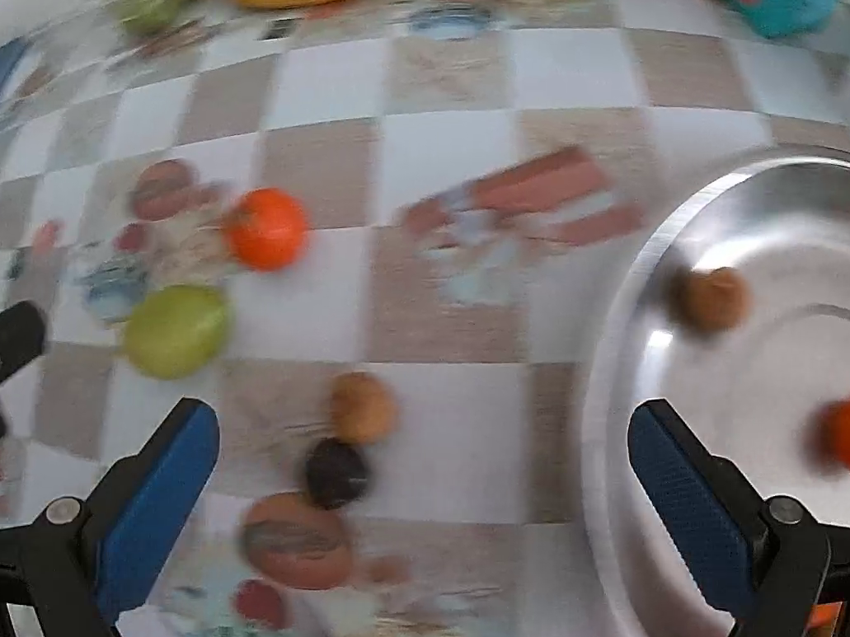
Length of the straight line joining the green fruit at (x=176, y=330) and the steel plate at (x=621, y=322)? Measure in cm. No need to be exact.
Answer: My estimate is 17cm.
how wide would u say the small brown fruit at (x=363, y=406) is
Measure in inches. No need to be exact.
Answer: 1in or so.
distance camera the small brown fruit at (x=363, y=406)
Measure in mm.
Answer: I'd say 171mm.
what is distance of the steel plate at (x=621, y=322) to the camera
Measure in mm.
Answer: The camera is 159mm from the steel plate at (x=621, y=322).
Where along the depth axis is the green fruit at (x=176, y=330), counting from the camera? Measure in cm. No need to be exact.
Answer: Maybe 19cm.
